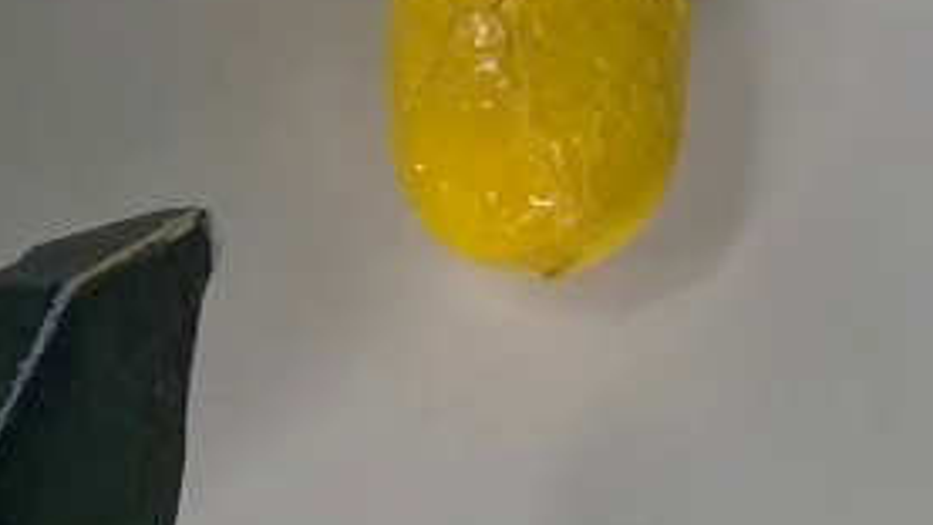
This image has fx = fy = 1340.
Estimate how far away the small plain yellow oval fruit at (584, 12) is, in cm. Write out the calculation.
Real span: about 4.2 cm
Endpoints: (392, 4), (688, 17)
Apparent span = sqrt((688 - 392)^2 + (17 - 4)^2) = 296 px
Distance from the camera = focal length * real span / apparent span = 1340 * 4.2 / 296 = 19.0 cm
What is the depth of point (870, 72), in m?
0.23
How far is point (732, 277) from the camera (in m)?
0.21
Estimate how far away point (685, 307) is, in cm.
20.8
